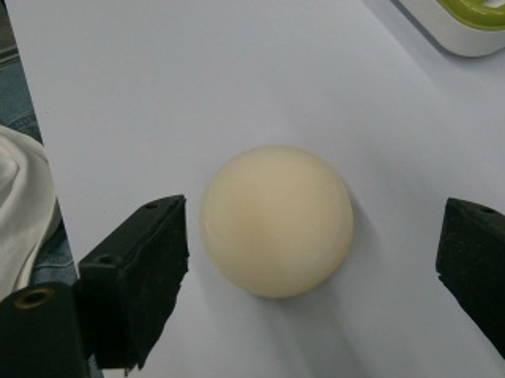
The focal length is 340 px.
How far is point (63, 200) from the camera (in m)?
0.19
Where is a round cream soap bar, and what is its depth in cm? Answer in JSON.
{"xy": [275, 208], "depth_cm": 14.0}
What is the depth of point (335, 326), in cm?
15.5
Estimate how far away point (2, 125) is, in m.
0.34
